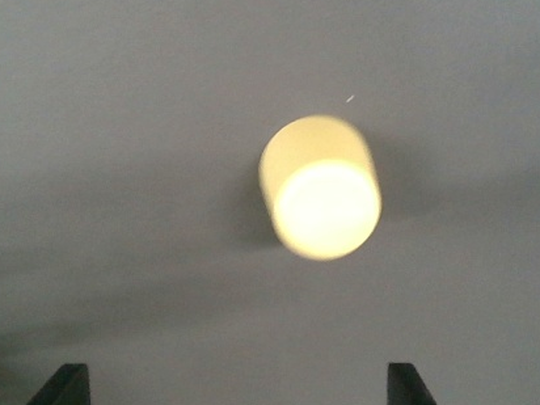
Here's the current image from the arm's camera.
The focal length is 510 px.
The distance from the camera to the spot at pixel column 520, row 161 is 35.7 cm.
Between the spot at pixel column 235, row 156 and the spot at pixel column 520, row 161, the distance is 20.0 cm.
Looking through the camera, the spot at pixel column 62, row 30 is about 31.6 cm away.
